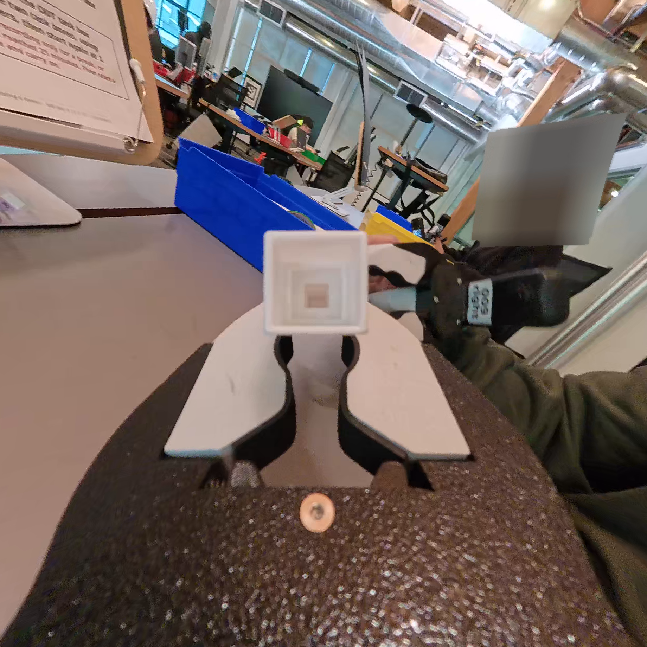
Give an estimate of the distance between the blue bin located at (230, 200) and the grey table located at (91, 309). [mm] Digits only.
253

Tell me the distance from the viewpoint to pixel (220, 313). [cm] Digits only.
30.3

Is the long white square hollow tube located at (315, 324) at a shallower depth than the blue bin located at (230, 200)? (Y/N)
Y.

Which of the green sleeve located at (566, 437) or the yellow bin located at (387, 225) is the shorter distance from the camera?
green sleeve

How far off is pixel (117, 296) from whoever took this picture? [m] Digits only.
0.251

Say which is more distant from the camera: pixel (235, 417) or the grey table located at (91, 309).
grey table located at (91, 309)

